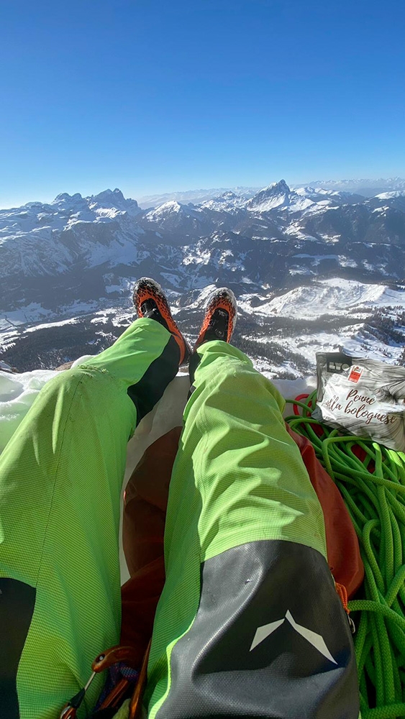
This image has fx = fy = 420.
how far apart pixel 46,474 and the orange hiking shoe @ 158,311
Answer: Looks like 704 mm.
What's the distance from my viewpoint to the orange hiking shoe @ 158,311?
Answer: About 1021 mm.
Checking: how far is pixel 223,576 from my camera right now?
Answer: 307 mm.
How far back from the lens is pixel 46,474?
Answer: The depth is 351 mm.
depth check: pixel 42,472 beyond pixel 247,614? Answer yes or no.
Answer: Yes
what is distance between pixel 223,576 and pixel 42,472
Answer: ~169 mm
